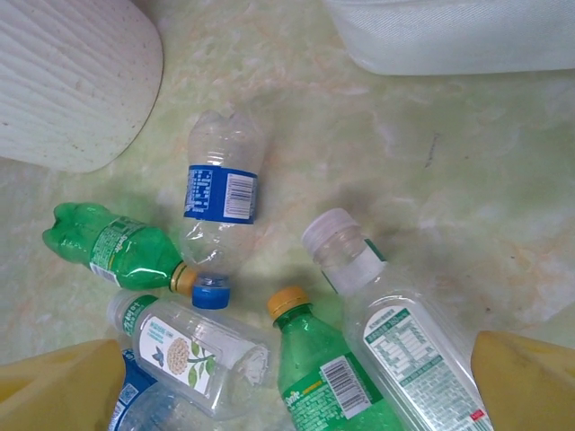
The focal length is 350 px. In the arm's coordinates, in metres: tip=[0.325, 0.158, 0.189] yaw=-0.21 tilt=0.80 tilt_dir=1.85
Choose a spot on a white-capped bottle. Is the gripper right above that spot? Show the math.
White-capped bottle: pixel (398, 334)
Where the gripper would land: (386, 326)
Offset right in the image ≈ 0.006 m
Offset up in the image ≈ -0.005 m
Image right, in the arm's axes = (cos(yaw), sin(yaw)) = (cos(-0.21), sin(-0.21)) = (0.978, -0.208)
Image up, in the arm's axes = (-sin(yaw), cos(yaw)) = (0.208, 0.978)
Move = offset right · image right + offset up · image up = 0.006 · (0.978, -0.208) + (-0.005) · (0.208, 0.978) = (0.005, -0.006) m
New position = tip + move = (0.325, 0.158) + (0.005, -0.006) = (0.330, 0.152) m
Length of the move = √(0.005² + (-0.006)²) = 0.008 m
Lined up (within 0.02 m)? 0.008 < 0.02, so yes
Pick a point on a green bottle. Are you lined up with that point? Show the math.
Green bottle: pixel (128, 251)
Where the gripper would land: (386, 326)
Offset right in the image ≈ -0.213 m
Offset up in the image ≈ 0.059 m
Image right, in the arm's axes = (cos(yaw), sin(yaw)) = (cos(-0.21), sin(-0.21)) = (0.978, -0.208)
Image up, in the arm's axes = (-sin(yaw), cos(yaw)) = (0.208, 0.978)
Move = offset right · image right + offset up · image up = -0.213 · (0.978, -0.208) + 0.059 · (0.208, 0.978) = (-0.196, 0.102) m
New position = tip + move = (0.325, 0.158) + (-0.196, 0.102) = (0.129, 0.260) m
Length of the move = √((-0.196)² + 0.102²) = 0.221 m
Lined up (within 0.02 m)? 0.221 ≥ 0.02, so no
